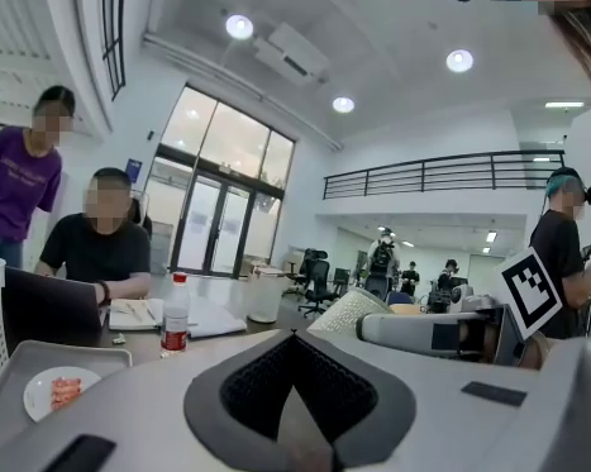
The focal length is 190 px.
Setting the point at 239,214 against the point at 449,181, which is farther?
the point at 239,214

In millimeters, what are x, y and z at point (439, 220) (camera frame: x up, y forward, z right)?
(338, 3709, 3228)

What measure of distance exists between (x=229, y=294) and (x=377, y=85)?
5.629 meters

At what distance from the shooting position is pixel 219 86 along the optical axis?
365.9 centimetres

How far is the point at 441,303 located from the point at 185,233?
4.423 m

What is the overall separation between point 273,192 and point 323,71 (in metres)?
3.350

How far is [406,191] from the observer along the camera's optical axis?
3992 mm

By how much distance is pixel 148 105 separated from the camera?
2.765m

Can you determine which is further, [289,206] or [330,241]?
[330,241]

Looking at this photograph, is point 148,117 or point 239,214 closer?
point 148,117

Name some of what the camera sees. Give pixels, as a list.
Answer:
- white basket (346, 310)

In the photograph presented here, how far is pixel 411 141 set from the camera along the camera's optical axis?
400.6 centimetres

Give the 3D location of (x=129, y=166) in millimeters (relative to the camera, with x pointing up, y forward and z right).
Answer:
(1289, 2736, -3048)

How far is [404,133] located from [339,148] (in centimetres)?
205.8

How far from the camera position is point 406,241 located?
5110 mm

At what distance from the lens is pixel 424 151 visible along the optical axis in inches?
147.20

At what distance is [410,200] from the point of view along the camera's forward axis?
3898 mm

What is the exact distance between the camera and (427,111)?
3737 millimetres
